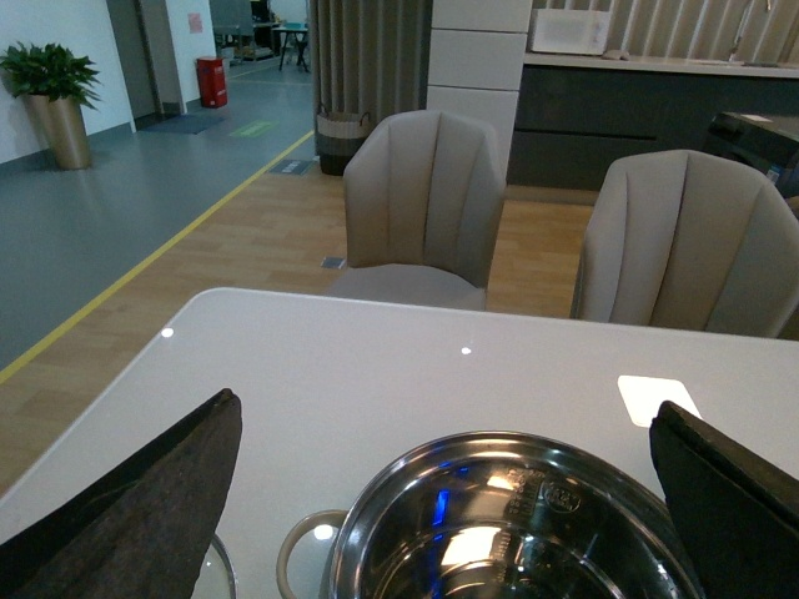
how far ahead along the gripper direction is the pot at 375,499
(Unit: cm) Leave out the unit.

14.9

How much do the fingers need to go left or right to get in line with the pot at 375,499? (Unit: cm) Leave out the unit. Positive means left.

+2.4

The pot at 375,499 relative to the end effector axis, up/down, as seen from the wrist camera? (Unit: cm) Leave out the unit. Positive means up.

-21.4

